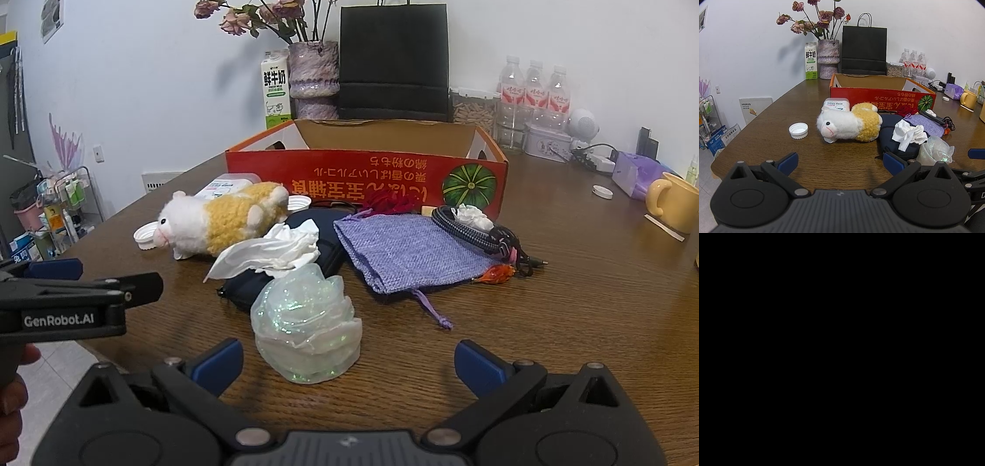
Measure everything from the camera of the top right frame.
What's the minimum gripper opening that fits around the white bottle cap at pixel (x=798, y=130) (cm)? about 4.1cm
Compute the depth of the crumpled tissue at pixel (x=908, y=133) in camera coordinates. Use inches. about 7.2in
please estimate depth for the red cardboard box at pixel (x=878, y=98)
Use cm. about 35.4cm
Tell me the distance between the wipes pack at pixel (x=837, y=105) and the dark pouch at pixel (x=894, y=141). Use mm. about 161mm
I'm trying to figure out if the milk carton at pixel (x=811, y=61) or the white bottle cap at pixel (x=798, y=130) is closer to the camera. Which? the white bottle cap
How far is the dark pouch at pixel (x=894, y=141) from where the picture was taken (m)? about 0.214m
